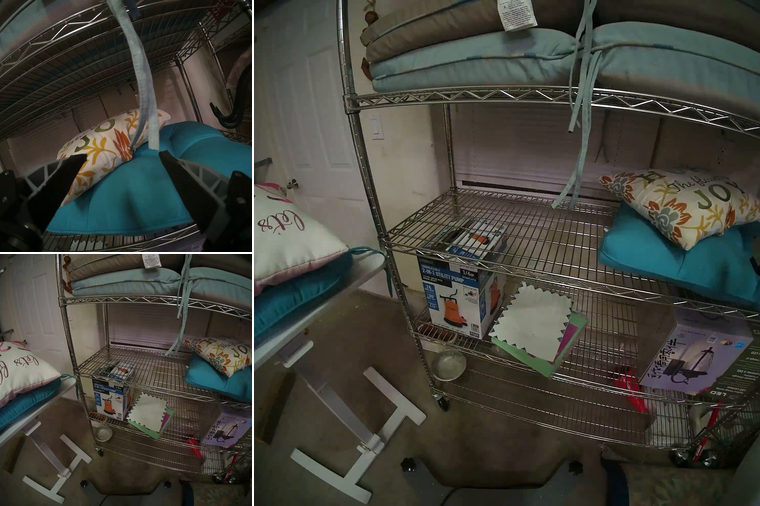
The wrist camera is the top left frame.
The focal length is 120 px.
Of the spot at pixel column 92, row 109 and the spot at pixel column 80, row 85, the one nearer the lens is the spot at pixel column 80, row 85.
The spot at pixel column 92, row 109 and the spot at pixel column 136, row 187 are 60.5 cm apart.
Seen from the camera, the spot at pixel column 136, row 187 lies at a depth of 20.1 cm.
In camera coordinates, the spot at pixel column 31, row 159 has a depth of 78.1 cm.
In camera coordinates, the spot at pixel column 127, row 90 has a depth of 67.9 cm.
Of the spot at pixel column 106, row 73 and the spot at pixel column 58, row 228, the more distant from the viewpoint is the spot at pixel column 106, row 73.
